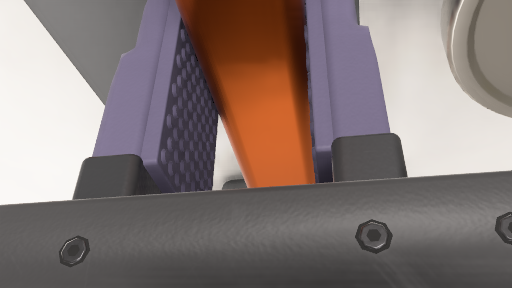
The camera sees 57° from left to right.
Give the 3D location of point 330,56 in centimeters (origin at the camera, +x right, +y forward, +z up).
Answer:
(1.5, 9.2, 1.7)

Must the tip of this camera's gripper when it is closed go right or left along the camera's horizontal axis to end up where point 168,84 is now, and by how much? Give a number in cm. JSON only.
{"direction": "left", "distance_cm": 1.8}

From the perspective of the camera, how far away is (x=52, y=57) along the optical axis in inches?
9.50

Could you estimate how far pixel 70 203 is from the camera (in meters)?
0.07

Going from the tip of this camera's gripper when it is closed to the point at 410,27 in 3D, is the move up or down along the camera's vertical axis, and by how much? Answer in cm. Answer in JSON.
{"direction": "up", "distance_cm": 2.5}

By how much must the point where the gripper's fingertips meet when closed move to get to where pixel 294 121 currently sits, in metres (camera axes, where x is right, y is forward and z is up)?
(0.011, 0.003, -0.023)

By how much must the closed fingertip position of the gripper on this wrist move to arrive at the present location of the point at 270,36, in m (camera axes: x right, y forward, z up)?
(0.003, -0.023, -0.006)

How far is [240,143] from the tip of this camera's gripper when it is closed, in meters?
0.03

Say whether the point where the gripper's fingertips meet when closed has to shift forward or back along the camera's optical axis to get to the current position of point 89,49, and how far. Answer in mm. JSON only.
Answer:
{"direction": "forward", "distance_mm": 24}

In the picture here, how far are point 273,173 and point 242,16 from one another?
0.07 m

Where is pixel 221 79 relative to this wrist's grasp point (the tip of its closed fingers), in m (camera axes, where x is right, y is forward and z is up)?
(-0.009, -0.011, -0.014)

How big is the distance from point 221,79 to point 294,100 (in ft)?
0.07

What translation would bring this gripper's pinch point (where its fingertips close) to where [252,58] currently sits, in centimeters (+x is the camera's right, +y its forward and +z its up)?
(-0.1, -1.7, -0.9)

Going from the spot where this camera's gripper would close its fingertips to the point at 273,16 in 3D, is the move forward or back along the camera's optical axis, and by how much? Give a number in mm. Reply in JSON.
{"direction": "back", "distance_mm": 28}

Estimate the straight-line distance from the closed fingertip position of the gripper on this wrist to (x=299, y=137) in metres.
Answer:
0.03

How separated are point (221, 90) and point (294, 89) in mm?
19

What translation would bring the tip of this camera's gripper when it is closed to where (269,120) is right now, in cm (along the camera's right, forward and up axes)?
(0.4, 0.3, -2.3)

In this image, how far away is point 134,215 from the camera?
0.07 m

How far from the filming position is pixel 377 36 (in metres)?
0.23

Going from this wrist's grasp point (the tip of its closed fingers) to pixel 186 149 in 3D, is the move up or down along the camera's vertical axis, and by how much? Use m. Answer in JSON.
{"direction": "down", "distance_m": 0.031}
